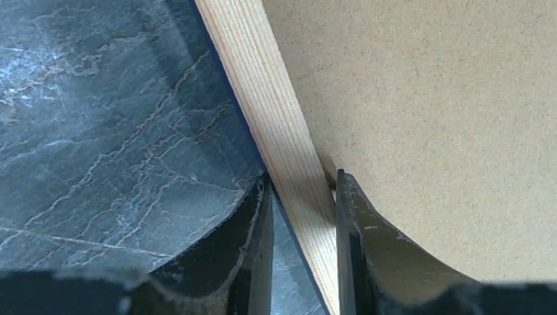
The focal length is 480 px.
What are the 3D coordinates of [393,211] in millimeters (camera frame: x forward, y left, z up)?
(169, -41, -19)

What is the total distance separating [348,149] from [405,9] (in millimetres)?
48

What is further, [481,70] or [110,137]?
[481,70]

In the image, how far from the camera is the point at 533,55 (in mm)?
161

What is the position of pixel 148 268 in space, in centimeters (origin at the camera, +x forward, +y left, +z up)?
(15.7, 4.1, -3.5)

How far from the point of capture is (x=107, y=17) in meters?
0.123

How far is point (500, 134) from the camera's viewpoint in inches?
6.68

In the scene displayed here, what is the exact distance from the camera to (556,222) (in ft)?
0.646

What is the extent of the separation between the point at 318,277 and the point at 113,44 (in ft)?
0.283

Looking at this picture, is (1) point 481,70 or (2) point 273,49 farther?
(1) point 481,70

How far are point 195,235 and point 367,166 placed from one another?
61mm

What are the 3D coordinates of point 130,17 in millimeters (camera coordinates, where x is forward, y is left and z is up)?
(125, 39, 37)

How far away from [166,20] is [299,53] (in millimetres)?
38

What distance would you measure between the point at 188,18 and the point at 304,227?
67mm

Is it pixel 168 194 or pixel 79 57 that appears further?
pixel 168 194

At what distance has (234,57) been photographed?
0.413 ft

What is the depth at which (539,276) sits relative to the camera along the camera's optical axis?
0.206 meters

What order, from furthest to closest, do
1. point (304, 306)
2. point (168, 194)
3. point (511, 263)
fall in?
1. point (511, 263)
2. point (168, 194)
3. point (304, 306)

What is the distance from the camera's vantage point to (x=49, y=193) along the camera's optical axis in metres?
0.138

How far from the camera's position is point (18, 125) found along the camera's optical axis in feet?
0.420

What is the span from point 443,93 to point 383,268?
3.78 inches

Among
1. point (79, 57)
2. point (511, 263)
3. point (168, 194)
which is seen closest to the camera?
point (79, 57)

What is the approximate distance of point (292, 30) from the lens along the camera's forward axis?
135 millimetres
